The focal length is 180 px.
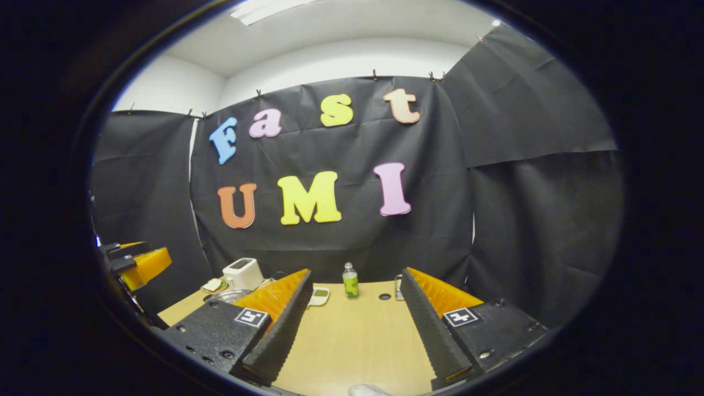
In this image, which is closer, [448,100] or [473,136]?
[473,136]

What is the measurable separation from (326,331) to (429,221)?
78.8cm

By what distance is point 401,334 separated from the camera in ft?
1.36

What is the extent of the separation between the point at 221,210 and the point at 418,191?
4.032ft

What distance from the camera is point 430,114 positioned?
895mm

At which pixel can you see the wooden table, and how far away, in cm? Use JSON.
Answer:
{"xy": [354, 339], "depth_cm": 41.7}

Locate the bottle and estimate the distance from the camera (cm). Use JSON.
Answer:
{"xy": [350, 281], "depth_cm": 65.9}

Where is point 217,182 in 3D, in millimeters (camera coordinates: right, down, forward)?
(-929, -129, 986)

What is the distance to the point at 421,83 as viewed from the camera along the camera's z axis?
3.052 ft

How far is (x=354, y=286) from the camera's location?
664mm

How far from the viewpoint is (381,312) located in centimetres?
55.8

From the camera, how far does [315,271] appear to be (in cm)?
95.5

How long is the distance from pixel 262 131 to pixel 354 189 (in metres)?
0.74

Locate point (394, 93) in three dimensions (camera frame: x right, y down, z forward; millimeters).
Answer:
(267, -760, 946)

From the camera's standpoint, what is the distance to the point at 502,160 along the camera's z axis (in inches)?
23.25

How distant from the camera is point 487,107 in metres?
0.60

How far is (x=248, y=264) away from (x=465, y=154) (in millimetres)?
1393
